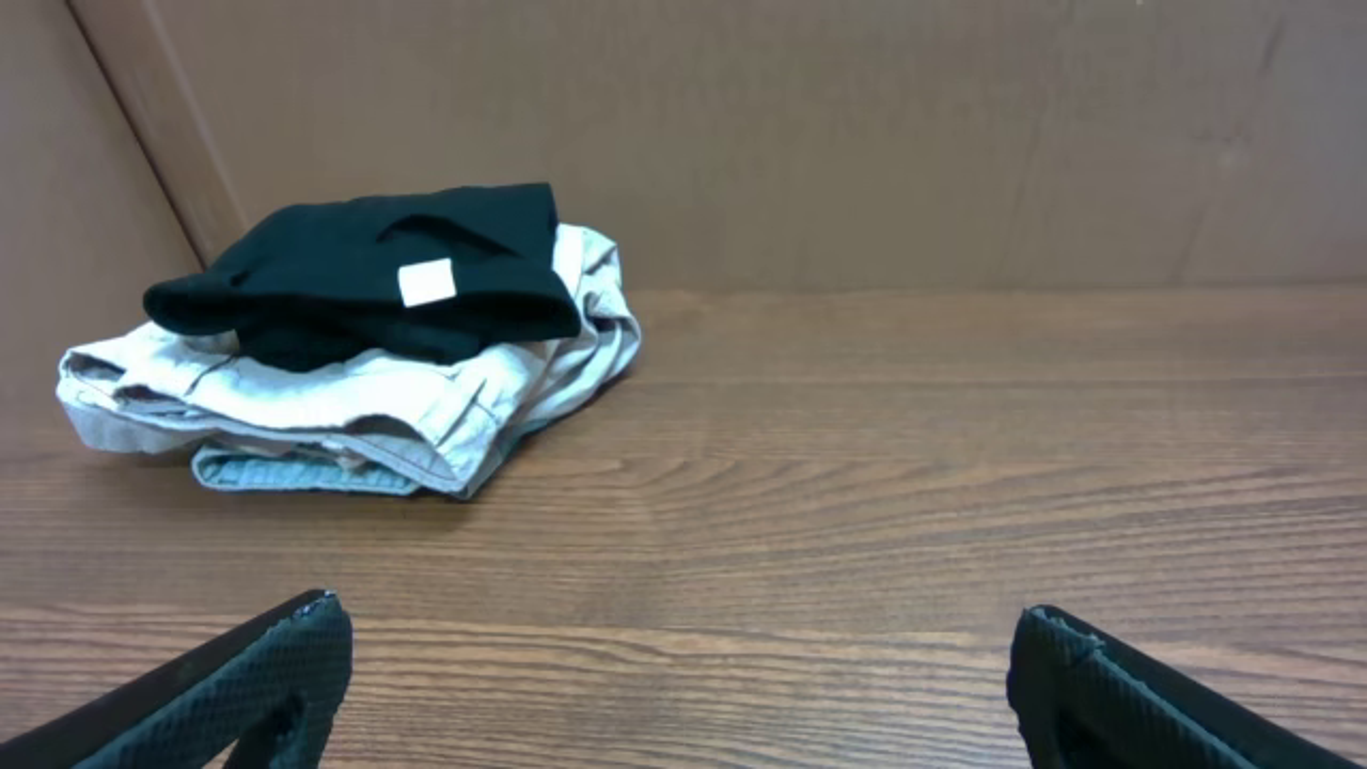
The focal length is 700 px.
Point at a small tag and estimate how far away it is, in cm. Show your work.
Location: (430, 276)
Endpoints: (399, 288), (454, 277)
Size in pixels = sqrt((454 - 399)^2 + (288 - 277)^2) = 56 px
Real size: about 2.8 cm
Distance = focal length * real size / size in pixels = 700 * 2.8 / 56 = 35.0 cm
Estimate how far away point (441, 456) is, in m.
0.336
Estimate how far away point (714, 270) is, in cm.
60.7
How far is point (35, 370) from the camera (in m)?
0.522
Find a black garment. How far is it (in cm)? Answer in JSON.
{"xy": [295, 289], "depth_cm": 33.5}
